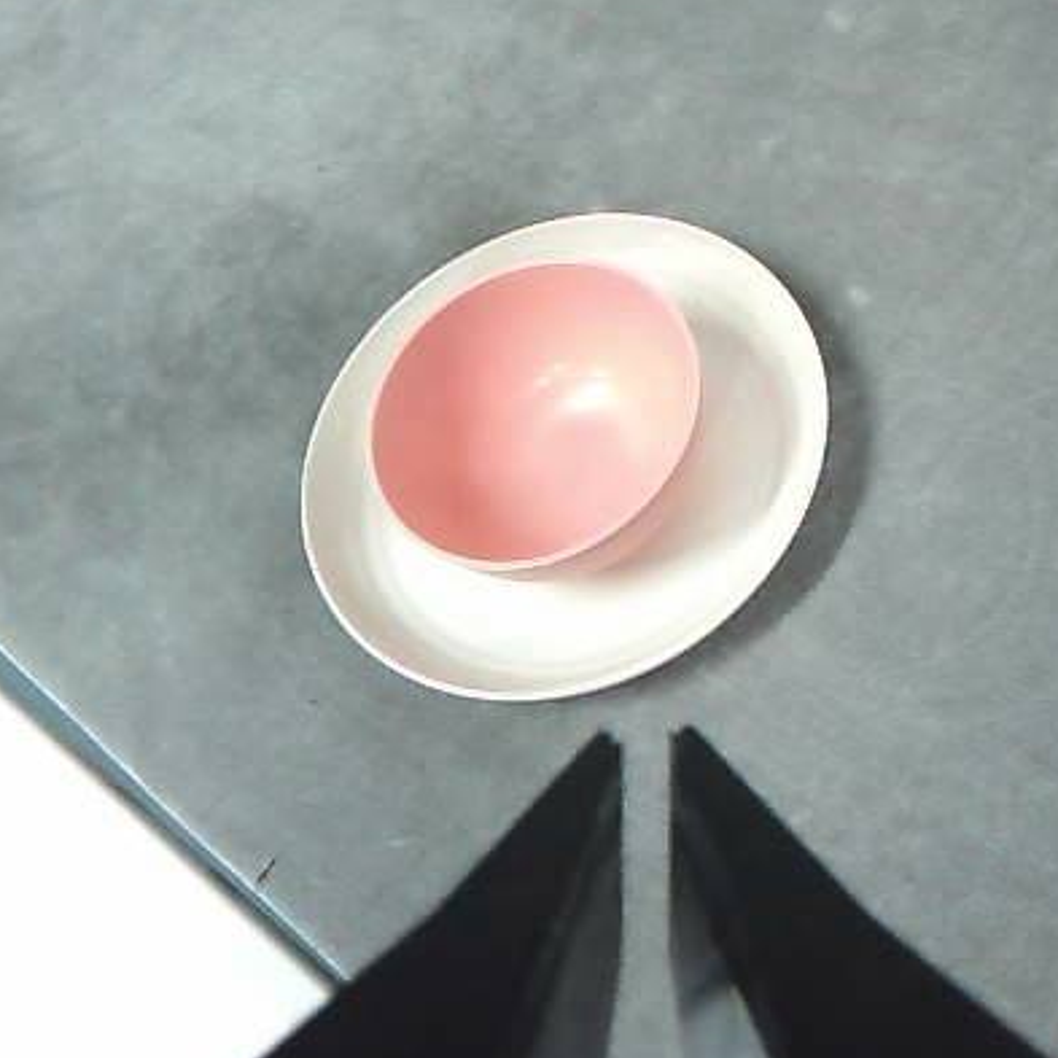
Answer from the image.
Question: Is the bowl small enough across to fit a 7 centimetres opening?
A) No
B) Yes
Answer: A) No

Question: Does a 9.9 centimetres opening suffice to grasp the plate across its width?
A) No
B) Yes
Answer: A) No

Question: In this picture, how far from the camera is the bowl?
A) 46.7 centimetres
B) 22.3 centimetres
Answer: A) 46.7 centimetres

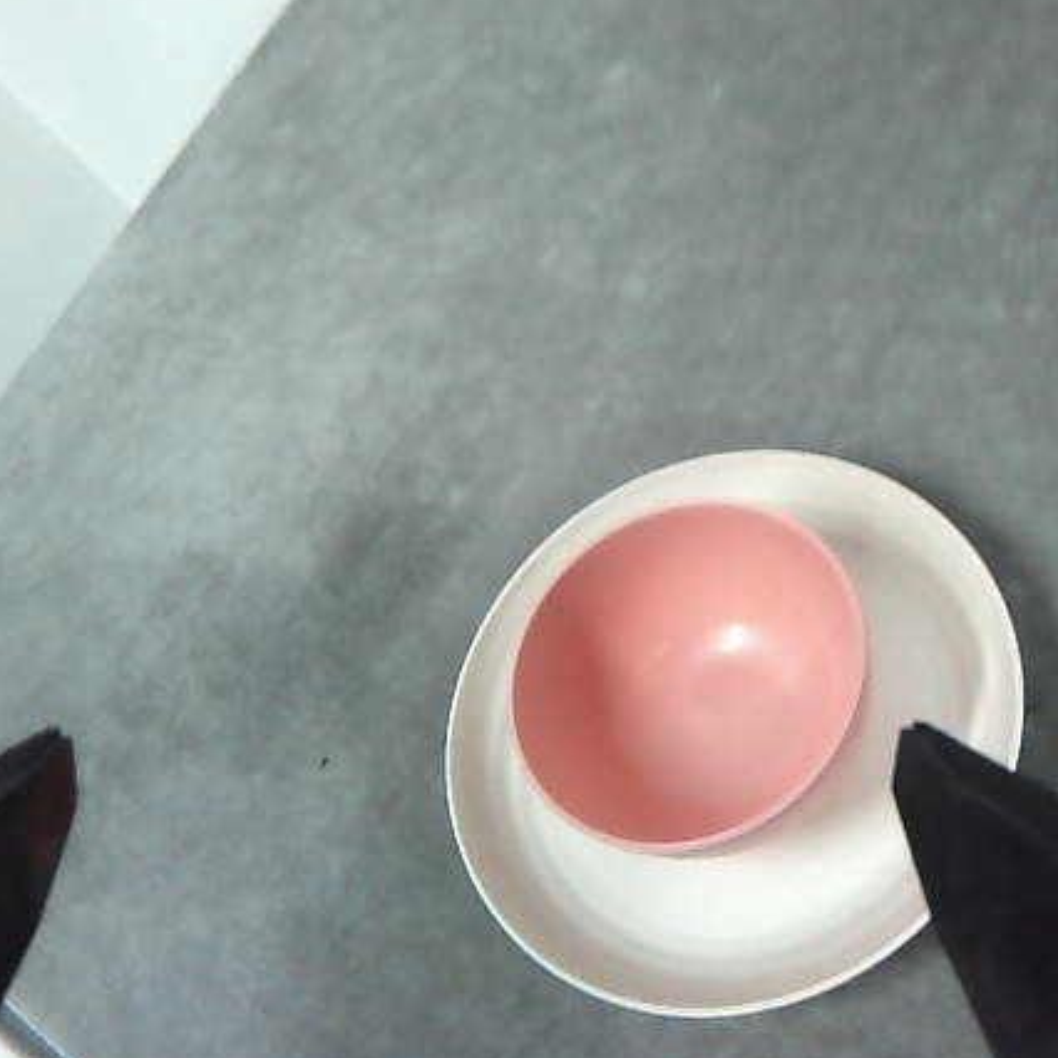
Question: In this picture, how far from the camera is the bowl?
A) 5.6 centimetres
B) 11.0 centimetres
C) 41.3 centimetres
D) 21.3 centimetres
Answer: C) 41.3 centimetres

